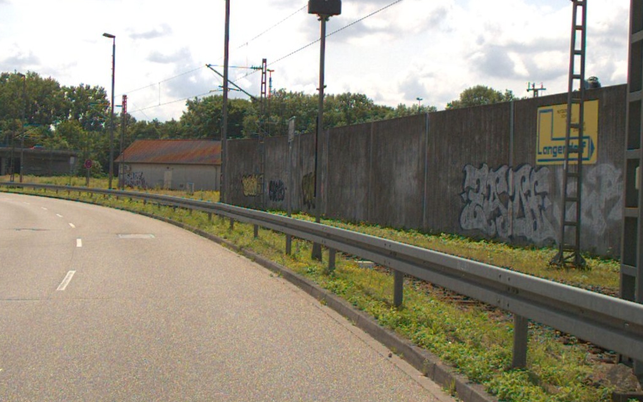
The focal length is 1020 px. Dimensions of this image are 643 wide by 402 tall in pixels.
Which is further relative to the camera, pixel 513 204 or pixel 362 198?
pixel 362 198

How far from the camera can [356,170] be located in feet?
143

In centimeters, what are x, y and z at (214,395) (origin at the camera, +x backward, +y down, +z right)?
(-730, 133, -76)

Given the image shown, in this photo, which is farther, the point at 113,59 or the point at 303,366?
the point at 113,59

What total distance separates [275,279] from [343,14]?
6.02 meters

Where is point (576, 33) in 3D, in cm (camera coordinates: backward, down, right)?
(-2252, -343, 543)

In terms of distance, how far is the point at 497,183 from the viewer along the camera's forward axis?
31167 millimetres

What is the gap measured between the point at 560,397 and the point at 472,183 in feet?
85.1

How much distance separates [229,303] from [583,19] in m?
12.7

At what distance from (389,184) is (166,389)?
3240 centimetres

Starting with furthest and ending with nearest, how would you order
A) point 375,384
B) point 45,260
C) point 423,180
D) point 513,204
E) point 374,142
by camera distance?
point 374,142
point 423,180
point 513,204
point 45,260
point 375,384

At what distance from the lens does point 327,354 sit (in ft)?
30.2

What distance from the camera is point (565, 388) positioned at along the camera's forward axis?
751 cm

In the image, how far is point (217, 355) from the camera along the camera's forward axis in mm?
8999

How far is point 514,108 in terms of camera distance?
30120 mm

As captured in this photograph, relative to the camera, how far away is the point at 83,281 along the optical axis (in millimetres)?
15310

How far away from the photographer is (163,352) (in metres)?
9.15

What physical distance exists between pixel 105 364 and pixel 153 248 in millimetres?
14980

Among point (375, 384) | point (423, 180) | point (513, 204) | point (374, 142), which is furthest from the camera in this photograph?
point (374, 142)

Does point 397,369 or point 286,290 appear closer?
point 397,369

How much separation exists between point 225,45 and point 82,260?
60.9ft

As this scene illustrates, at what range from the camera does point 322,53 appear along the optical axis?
19.8m

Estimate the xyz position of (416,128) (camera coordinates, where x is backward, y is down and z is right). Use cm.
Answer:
(-3705, -247, 338)
